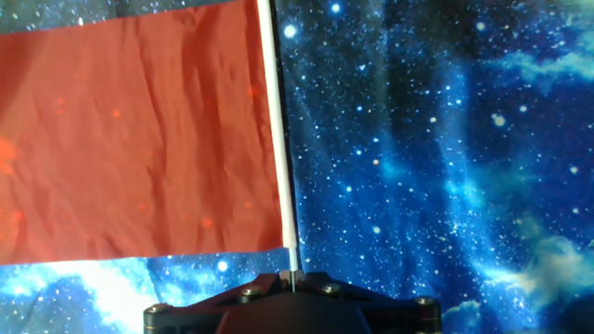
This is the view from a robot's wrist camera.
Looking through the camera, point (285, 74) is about 32.6 centimeters away.
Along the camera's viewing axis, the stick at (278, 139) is 33.0 centimeters out.
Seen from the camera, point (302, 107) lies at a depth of 32.7 centimeters.
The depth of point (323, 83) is 32.2 centimeters.
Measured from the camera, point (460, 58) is 30.4 centimeters away.
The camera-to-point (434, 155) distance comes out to 31.5 centimeters.
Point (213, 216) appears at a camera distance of 34.6 centimeters.
